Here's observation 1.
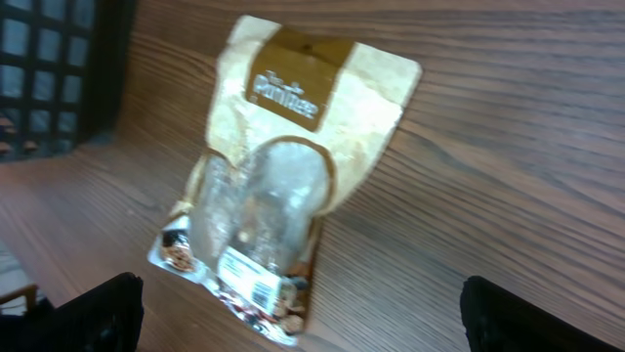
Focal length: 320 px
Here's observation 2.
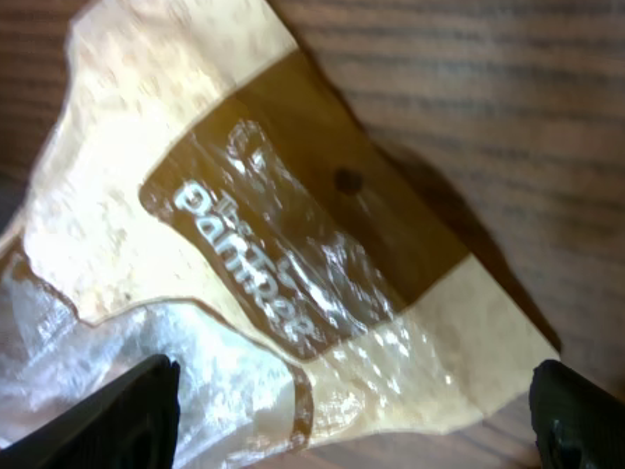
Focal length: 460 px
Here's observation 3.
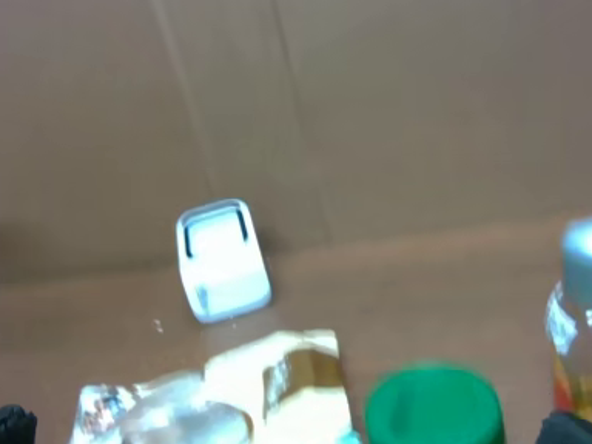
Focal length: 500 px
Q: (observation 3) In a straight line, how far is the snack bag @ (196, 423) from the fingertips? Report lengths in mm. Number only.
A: 287
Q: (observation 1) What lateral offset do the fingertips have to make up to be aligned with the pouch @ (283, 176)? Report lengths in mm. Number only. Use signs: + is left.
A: 19
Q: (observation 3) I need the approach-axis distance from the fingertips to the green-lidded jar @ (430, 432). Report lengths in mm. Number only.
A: 103
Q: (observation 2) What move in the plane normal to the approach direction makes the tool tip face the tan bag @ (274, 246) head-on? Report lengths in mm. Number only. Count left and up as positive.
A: (24, 14)
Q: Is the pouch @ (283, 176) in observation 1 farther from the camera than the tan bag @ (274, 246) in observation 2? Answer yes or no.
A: yes
